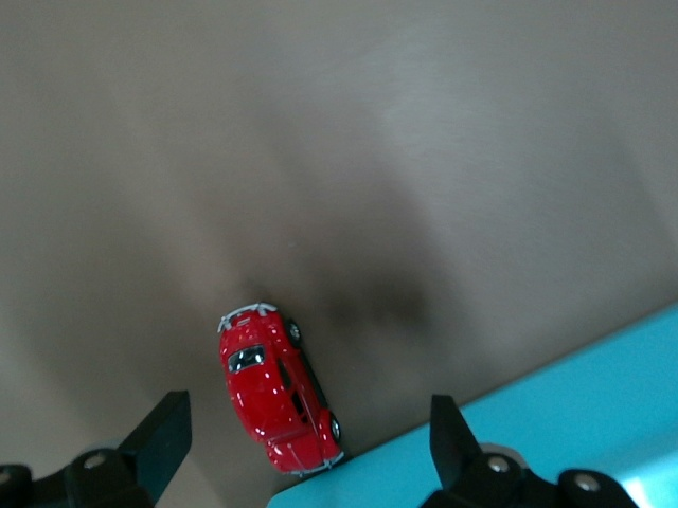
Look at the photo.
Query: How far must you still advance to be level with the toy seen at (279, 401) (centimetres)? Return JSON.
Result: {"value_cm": 5.9}
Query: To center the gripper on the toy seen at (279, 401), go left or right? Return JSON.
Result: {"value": "left"}
